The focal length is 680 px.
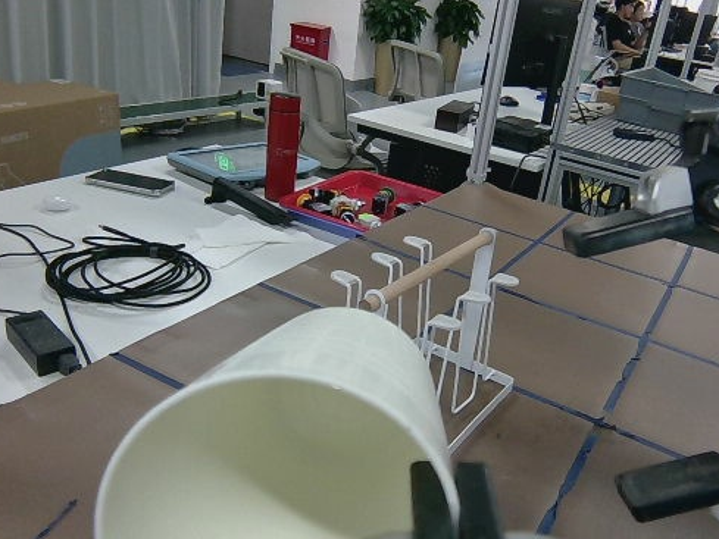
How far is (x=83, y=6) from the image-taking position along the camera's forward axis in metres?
3.85

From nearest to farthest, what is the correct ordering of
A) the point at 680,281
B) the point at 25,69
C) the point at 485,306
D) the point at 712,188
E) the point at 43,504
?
the point at 712,188, the point at 43,504, the point at 485,306, the point at 680,281, the point at 25,69

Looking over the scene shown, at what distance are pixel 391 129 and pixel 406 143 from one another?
78mm

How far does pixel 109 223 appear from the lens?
1.26 meters

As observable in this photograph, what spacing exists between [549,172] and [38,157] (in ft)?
7.09

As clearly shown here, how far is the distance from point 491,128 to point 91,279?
2.708 feet

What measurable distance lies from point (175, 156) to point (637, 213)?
1.46 m

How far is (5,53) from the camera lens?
11.737 feet

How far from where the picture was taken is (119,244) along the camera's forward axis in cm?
115.5

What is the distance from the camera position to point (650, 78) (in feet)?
7.47

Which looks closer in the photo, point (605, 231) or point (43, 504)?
point (605, 231)

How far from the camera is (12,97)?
2975mm

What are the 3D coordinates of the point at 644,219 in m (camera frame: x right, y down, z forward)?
(0.085, -0.015, 0.199)

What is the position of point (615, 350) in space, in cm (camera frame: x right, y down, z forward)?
(33.8, 10.7, 88.2)

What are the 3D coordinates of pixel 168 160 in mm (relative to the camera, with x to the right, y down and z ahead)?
(-430, -246, 1572)

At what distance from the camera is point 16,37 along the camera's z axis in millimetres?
3604

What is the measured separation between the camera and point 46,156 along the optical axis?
300.3cm

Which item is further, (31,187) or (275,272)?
(31,187)

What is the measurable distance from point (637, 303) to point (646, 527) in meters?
0.49

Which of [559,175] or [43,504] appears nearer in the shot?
[43,504]

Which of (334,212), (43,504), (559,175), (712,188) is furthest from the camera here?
(559,175)

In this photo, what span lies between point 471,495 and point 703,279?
1148 millimetres

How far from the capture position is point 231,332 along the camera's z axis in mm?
823
